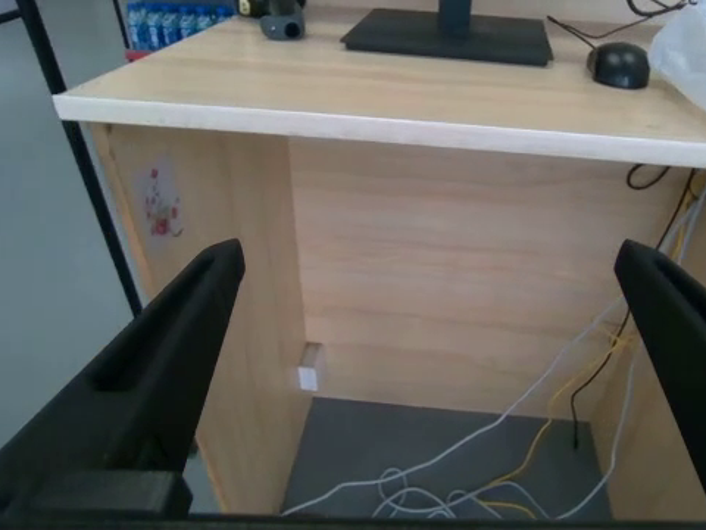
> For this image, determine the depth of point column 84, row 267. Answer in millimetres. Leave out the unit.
1856
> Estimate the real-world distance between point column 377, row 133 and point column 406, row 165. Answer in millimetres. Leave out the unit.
502
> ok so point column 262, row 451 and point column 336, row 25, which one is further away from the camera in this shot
point column 262, row 451
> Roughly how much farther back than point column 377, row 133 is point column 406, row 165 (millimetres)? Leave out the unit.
490
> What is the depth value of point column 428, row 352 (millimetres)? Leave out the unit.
1105
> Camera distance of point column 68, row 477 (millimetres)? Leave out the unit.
68
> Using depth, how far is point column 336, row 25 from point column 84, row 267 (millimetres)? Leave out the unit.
1616
